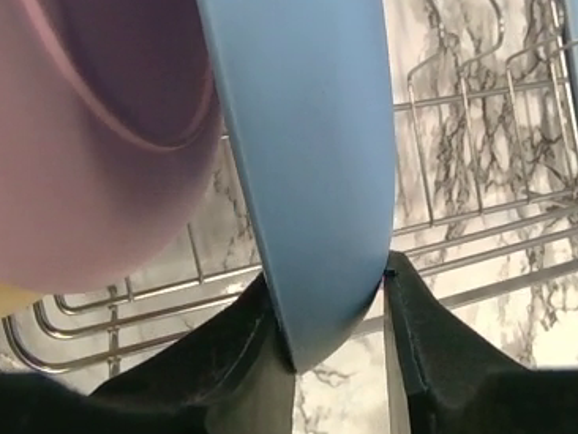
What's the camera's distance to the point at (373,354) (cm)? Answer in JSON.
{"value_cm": 34.1}
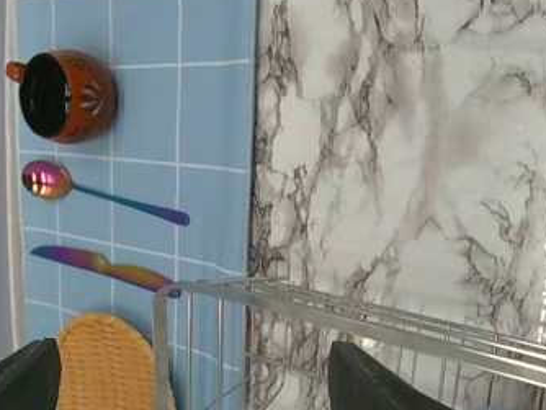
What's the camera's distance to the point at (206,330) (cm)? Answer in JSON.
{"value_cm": 55.1}
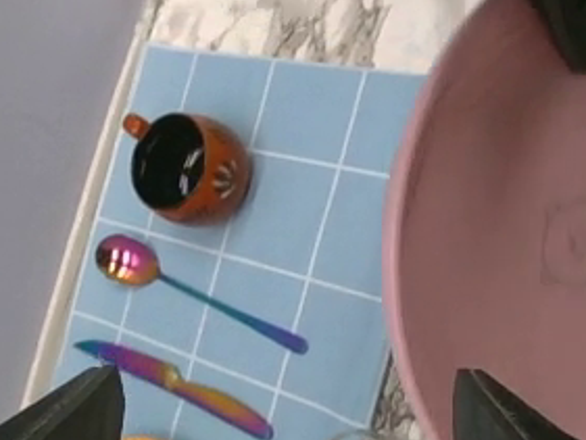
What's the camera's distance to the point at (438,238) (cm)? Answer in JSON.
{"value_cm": 26.1}
